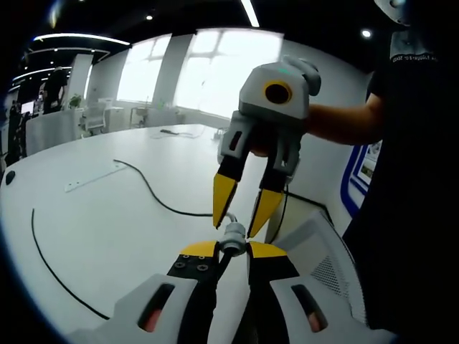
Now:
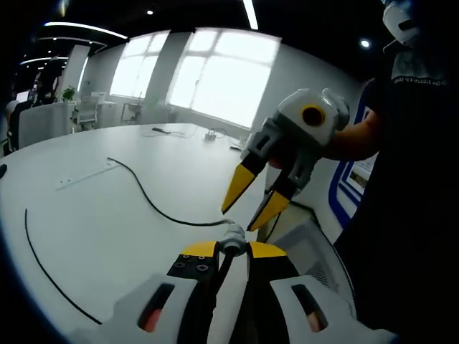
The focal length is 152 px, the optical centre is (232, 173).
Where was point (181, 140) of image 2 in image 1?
[189, 141]
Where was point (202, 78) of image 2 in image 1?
[208, 79]
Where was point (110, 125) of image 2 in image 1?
[118, 129]
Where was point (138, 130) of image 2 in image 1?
[145, 132]
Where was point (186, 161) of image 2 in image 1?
[195, 160]
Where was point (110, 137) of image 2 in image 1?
[118, 141]
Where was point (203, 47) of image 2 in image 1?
[206, 48]
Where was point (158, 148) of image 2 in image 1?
[165, 149]
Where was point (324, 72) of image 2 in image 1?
[328, 65]
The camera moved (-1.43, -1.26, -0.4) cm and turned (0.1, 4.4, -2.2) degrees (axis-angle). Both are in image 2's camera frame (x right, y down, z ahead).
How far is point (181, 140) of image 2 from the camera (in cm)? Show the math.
Same point in image 1: (189, 141)
Lens distortion: small
Without the rotation = (189, 141) rotated by (-0.1, -4.4, 2.2) degrees = (177, 139)
Disparity in x = 177 - 181 = -4 px, too small to triangulate
Depth by eye ≈ 109.9 cm
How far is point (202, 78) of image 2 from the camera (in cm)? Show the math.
Same point in image 1: (208, 79)
Lens distortion: too large to triangulate
Depth by eye ≈ 239.5 cm
